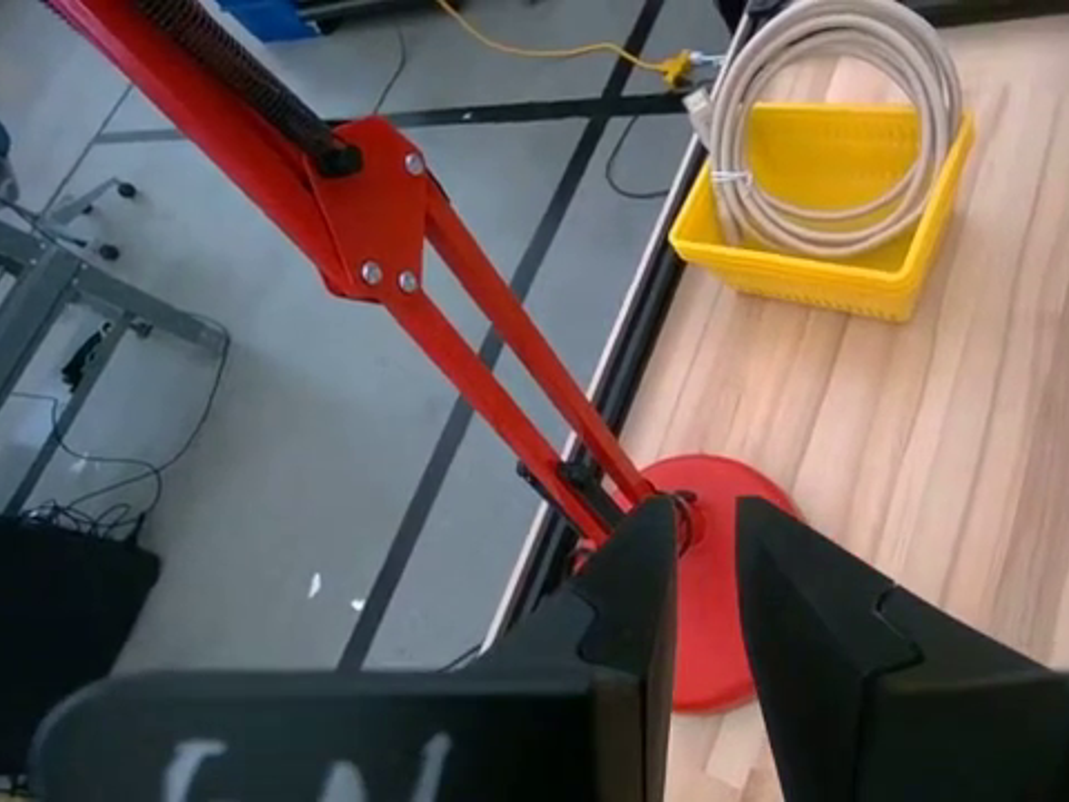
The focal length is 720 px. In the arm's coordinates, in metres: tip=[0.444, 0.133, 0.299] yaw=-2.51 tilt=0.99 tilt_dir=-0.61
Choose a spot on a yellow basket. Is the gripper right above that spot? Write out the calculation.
Yellow basket: at (831, 152)
Going straight down, the gripper lands at: (951, 751)
Error right in the picture ≈ 0.010 m (as if seen from straight overhead; perspective puts the point's pixel left of the landing spot)
Error up in the picture ≈ 0.337 m
Picture right, in the arm's axes = (cos(yaw), sin(yaw)) = (cos(-2.51), sin(-2.51)) = (-0.807, -0.590)
Picture up, in the arm's axes = (-sin(yaw), cos(yaw)) = (0.590, -0.807)
Move = error right * picture right + error up * picture up = 0.010 * (-0.807, -0.590) + 0.337 * (0.590, -0.807) = (0.191, -0.278) m
Target = tip + move = (0.444, 0.133) + (0.191, -0.278) = (0.635, -0.145) m
Length of the move = sqrt(0.191^2 + (-0.278)^2) = 0.337 m
Lined up (within 0.02 m)? 0.337 >= 0.02, so no
